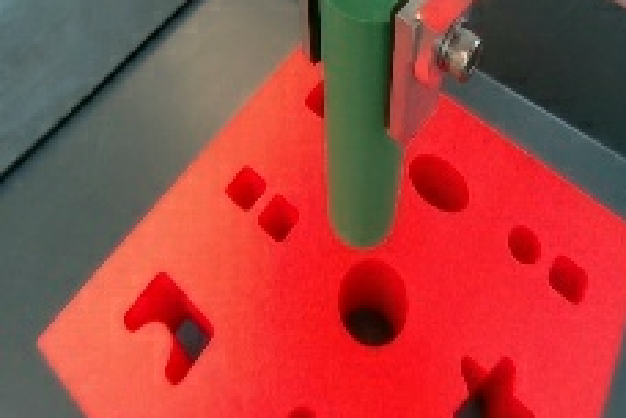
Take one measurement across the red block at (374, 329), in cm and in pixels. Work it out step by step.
Physical span ≈ 24.6 cm
Opposite edges: (119, 247), (602, 403)
Span in the image = √((602 - 119)² + (403 - 247)²) = 508 px
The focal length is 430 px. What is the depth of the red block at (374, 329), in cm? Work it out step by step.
Distance = focal length · physical span / span in the image = 430 · 24.6 / 508 = 20.8 cm
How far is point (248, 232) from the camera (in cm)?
23.1
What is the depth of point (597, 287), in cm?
22.3
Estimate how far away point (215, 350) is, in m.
0.203
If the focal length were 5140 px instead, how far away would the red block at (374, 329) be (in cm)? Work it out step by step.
Distance = focal length · physical span / span in the image = 5140 · 24.6 / 508 = 248.9 cm
